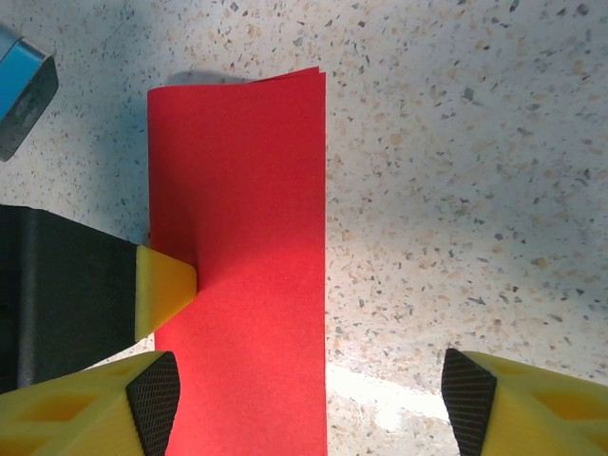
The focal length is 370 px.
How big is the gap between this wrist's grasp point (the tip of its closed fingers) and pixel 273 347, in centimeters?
7.5

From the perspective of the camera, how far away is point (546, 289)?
0.375 feet

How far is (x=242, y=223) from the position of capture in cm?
16.7

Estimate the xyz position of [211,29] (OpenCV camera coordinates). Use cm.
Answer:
(-4.4, -9.5, 17.4)

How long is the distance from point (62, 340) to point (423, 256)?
0.125m

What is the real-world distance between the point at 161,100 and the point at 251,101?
0.055 meters

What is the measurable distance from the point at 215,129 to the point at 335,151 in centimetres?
6.1

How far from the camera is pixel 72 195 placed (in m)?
0.245

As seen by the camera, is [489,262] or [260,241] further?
[260,241]

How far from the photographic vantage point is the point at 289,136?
0.155 meters

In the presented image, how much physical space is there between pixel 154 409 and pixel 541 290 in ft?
0.375

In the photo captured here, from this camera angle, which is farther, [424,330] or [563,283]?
[424,330]

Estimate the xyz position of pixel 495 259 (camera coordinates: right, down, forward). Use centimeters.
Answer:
(6.2, 0.9, 12.1)

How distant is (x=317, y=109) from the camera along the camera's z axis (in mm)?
149

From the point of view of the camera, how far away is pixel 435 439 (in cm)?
13.6

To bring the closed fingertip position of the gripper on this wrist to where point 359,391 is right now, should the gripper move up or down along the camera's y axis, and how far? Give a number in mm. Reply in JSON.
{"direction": "down", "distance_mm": 30}

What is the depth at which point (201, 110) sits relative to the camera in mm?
173

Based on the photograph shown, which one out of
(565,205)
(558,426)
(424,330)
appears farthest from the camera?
(424,330)

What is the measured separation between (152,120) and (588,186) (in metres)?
0.187

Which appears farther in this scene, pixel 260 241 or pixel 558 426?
pixel 260 241

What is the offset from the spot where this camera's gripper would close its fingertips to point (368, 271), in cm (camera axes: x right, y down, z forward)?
(2.3, -1.9, 5.1)

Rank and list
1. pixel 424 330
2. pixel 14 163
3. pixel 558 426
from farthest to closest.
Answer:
1. pixel 14 163
2. pixel 424 330
3. pixel 558 426

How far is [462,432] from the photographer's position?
8.4 centimetres

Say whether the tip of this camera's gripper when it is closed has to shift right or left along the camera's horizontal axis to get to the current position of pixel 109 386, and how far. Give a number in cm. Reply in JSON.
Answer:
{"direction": "left", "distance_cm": 3.9}

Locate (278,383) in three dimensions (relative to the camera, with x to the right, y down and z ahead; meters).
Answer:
(-0.012, 0.068, 0.165)

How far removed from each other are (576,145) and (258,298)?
0.419 feet

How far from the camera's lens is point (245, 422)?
17.4 cm
